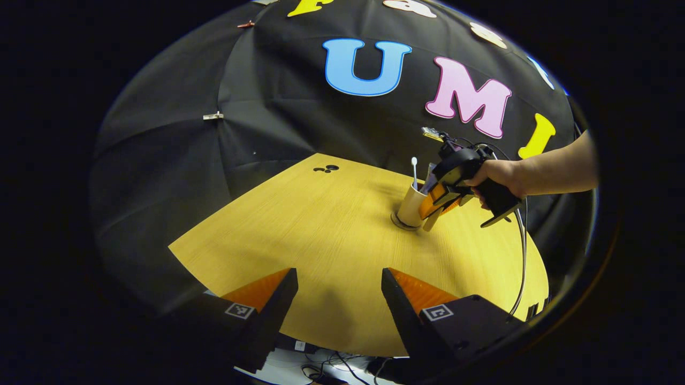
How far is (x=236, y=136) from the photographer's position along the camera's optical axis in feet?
1.893

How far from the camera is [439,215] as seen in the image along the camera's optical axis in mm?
332

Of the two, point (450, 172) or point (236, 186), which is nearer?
point (450, 172)

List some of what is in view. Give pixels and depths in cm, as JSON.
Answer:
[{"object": "coaster", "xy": [398, 222], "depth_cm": 40.5}]

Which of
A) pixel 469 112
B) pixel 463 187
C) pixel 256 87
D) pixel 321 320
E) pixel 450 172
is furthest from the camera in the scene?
pixel 256 87

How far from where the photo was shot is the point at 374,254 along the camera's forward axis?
1.020 feet

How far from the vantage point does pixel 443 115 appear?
1.610 feet

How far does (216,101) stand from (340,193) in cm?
64.4

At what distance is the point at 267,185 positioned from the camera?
478 mm

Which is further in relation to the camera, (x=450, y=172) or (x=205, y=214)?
(x=205, y=214)

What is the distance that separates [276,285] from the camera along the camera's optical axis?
0.109m

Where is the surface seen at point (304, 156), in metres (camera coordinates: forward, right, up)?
(0.779, -0.181, 0.218)

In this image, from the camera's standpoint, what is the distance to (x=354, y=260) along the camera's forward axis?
292 mm

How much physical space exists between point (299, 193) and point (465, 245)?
48.8 centimetres

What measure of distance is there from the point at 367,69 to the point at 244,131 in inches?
22.18

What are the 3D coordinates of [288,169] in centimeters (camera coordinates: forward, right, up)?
(60.4, -19.8, 11.5)

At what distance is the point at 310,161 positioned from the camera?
2.326ft

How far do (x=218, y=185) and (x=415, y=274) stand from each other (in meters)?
0.758
